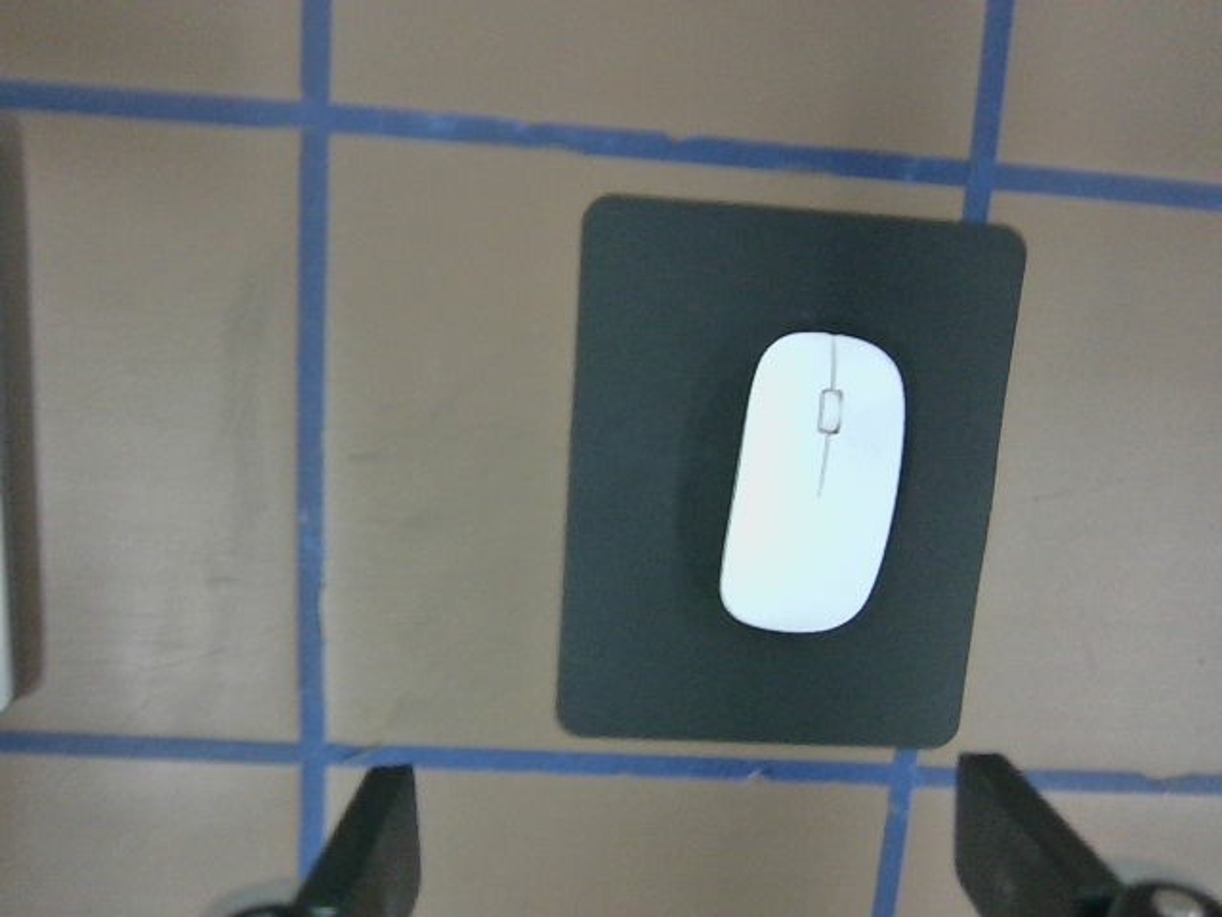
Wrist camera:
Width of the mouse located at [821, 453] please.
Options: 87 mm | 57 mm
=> 57 mm
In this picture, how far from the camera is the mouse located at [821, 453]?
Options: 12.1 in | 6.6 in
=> 12.1 in
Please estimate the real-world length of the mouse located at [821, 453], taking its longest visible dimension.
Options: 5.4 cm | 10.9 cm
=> 10.9 cm
